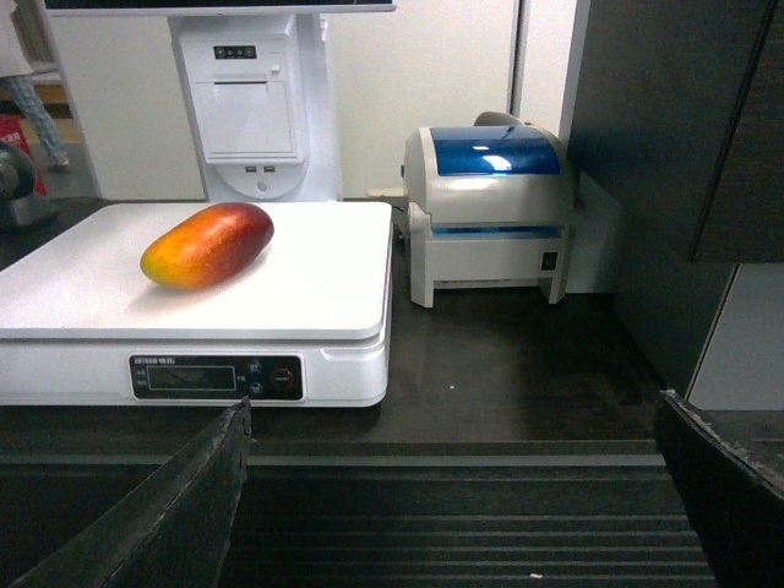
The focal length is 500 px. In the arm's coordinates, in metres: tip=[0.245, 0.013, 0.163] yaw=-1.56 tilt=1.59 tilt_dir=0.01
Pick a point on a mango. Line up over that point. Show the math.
Mango: at (210, 245)
Going straight down, the gripper lands: below the image
Offset right in the image ≈ -0.165 m
Offset up in the image ≈ 0.286 m
Image right, in the arm's axes = (cos(yaw), sin(yaw)) = (cos(-1.56), sin(-1.56)) = (0.011, -1.000)
Image up, in the arm's axes = (-sin(yaw), cos(yaw)) = (1.000, 0.011)
Move = offset right * image right + offset up * image up = -0.165 * (0.011, -1.000) + 0.286 * (1.000, 0.011) = (0.284, 0.168) m
Target = tip + move = (0.245, 0.013) + (0.284, 0.168) = (0.529, 0.181) m
Distance to move = sqrt(0.284^2 + 0.168^2) = 0.330 m
Already lined up (within 0.02 m)? 0.330 >= 0.02, so no
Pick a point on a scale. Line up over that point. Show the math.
Scale: at (320, 344)
Going straight down, the gripper lands: below the image
Offset right in the image ≈ -0.073 m
Offset up in the image ≈ 0.232 m
Image right, in the arm's axes = (cos(yaw), sin(yaw)) = (cos(-1.56), sin(-1.56)) = (0.011, -1.000)
Image up, in the arm's axes = (-sin(yaw), cos(yaw)) = (1.000, 0.011)
Move = offset right * image right + offset up * image up = -0.073 * (0.011, -1.000) + 0.232 * (1.000, 0.011) = (0.231, 0.076) m
Target = tip + move = (0.245, 0.013) + (0.231, 0.076) = (0.476, 0.089) m
Distance to move = sqrt(0.231^2 + 0.076^2) = 0.243 m
Already lined up (within 0.02 m)? 0.243 >= 0.02, so no
